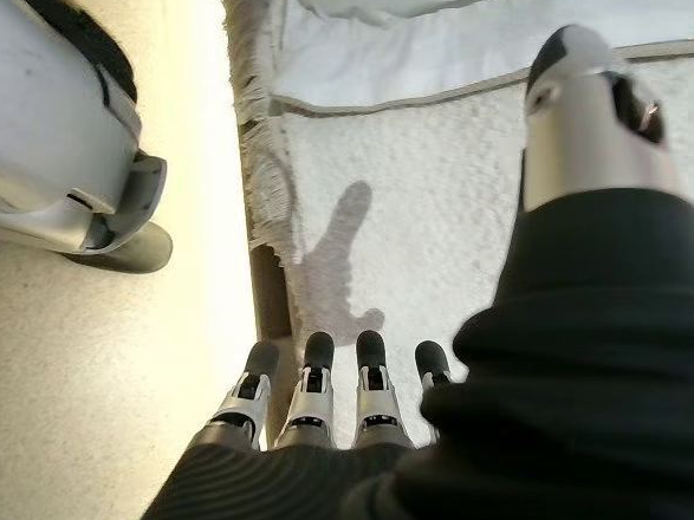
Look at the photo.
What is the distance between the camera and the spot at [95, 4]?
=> about 41.8 centimetres
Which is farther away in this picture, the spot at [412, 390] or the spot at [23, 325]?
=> the spot at [23, 325]
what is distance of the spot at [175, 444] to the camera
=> about 39.1 centimetres
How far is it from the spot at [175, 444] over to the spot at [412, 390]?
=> about 30.5 centimetres
